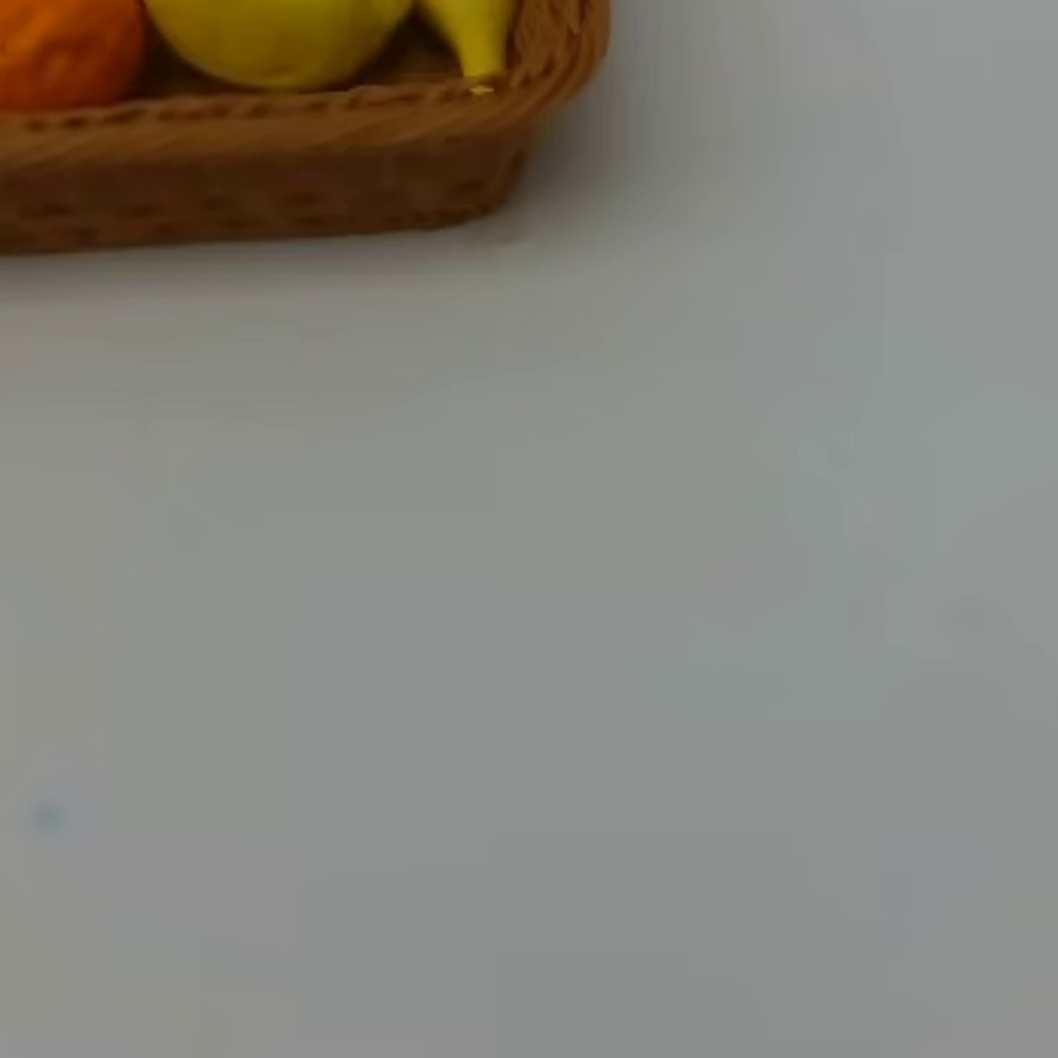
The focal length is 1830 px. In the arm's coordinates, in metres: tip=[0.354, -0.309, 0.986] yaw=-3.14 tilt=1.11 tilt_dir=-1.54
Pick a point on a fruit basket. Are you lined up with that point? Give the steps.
Fruit basket: at (102, 172)
Going straight down, the gripper lands: below the picture
Offset right in the picture ≈ -0.124 m
Offset up in the picture ≈ 0.328 m
Picture right, in the arm's axes = (cos(yaw), sin(yaw)) = (cos(-3.14), sin(-3.14)) = (-1.000, -0.002)
Picture up, in the arm's axes = (-sin(yaw), cos(yaw)) = (0.002, -1.000)
Move = offset right × picture right + offset up × picture up = -0.124 × (-1.000, -0.002) + 0.328 × (0.002, -1.000) = (0.125, -0.328) m
Target = tip + move = (0.354, -0.309) + (0.125, -0.328) = (0.479, -0.637) m
Distance to move = √(0.125² + (-0.328)²) = 0.351 m
Lined up (within 0.02 m)? 0.351 ≥ 0.02, so no
